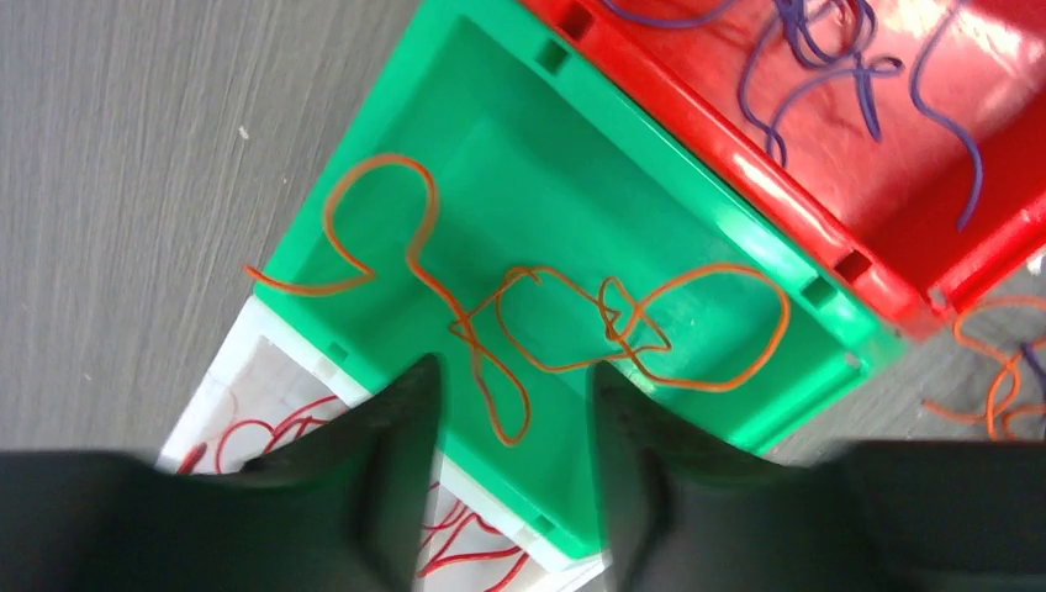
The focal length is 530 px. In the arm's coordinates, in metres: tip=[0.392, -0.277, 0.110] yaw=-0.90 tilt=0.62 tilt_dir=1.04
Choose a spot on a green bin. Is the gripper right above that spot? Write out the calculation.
Green bin: pixel (554, 185)
Going straight down, the gripper lands at: (566, 284)
Error right in the image ≈ -0.005 m
Error up in the image ≈ 0.041 m
Image right, in the arm's axes = (cos(yaw), sin(yaw)) = (cos(-0.90), sin(-0.90)) = (0.622, -0.783)
Image up, in the arm's axes = (-sin(yaw), cos(yaw)) = (0.783, 0.622)
Move = error right × image right + error up × image up = -0.005 × (0.622, -0.783) + 0.041 × (0.783, 0.622) = (0.029, 0.029) m
Target = tip + move = (0.392, -0.277) + (0.029, 0.029) = (0.421, -0.248) m
Length of the move = √(0.029² + 0.029²) = 0.041 m
Lined up (within 0.02 m)? 0.041 ≥ 0.02, so no
